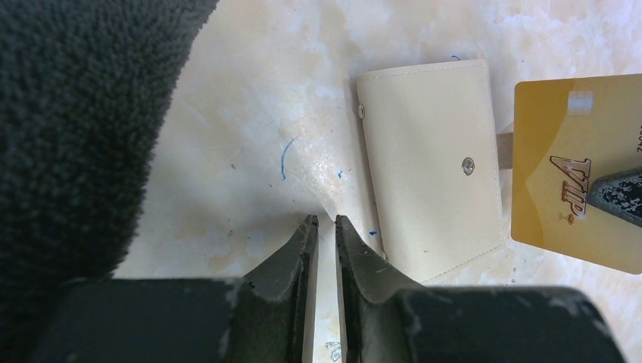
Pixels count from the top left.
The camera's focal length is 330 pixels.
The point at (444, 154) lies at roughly 159 millimetres from the camera.
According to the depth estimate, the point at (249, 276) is 83 millimetres from the camera.
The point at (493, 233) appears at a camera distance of 181 millimetres.
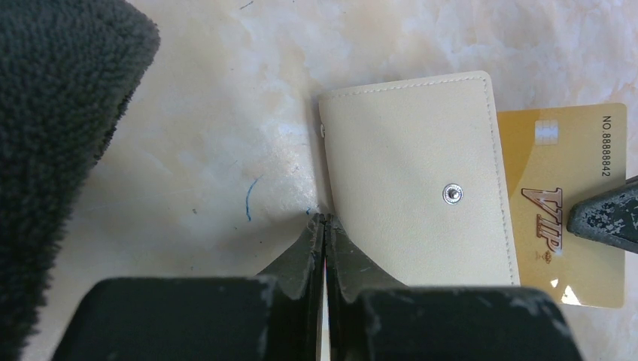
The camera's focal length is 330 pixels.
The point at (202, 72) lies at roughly 134 millimetres from the camera.
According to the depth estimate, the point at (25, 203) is 41 millimetres from the camera.
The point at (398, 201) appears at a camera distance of 142 millimetres.
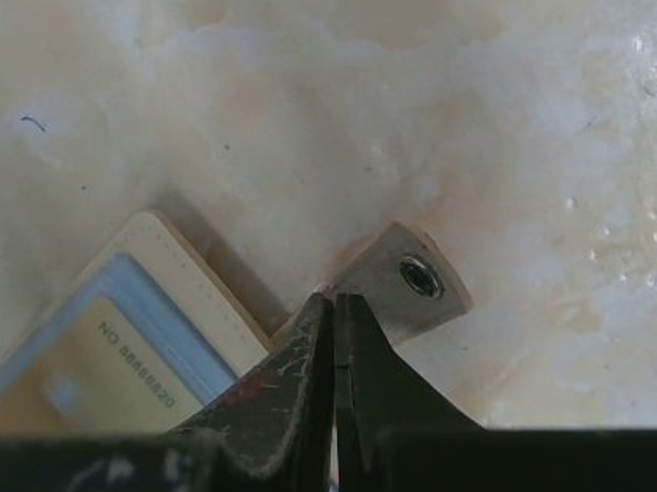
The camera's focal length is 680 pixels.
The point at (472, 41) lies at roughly 130 millimetres from the camera.
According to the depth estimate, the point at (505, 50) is 129 millimetres from the camera.
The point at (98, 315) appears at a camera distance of 163 millimetres.
